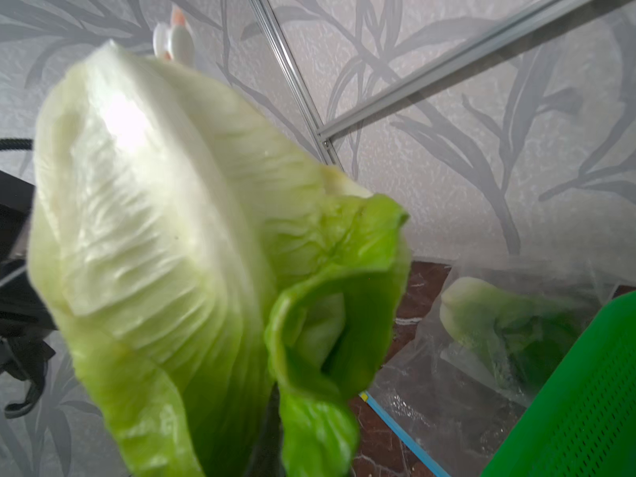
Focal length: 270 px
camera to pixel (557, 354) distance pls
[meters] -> 0.335 meters
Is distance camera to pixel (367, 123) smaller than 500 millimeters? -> no
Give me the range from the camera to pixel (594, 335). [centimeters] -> 30.4 centimeters
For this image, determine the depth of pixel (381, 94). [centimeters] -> 55.6 centimeters
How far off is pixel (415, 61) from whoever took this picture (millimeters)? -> 516 millimeters
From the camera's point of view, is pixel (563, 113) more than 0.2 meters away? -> yes
